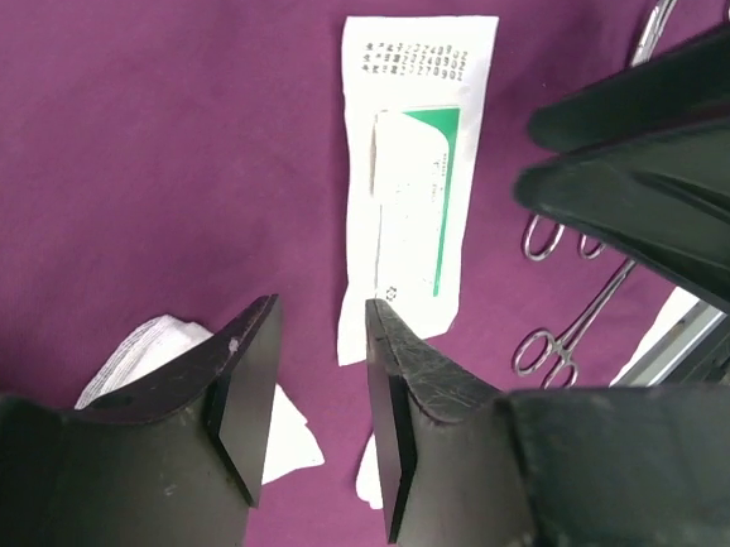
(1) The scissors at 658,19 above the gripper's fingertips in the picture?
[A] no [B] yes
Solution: B
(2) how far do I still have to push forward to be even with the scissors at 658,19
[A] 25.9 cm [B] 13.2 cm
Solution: B
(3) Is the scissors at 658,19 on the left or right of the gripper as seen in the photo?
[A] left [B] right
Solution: B
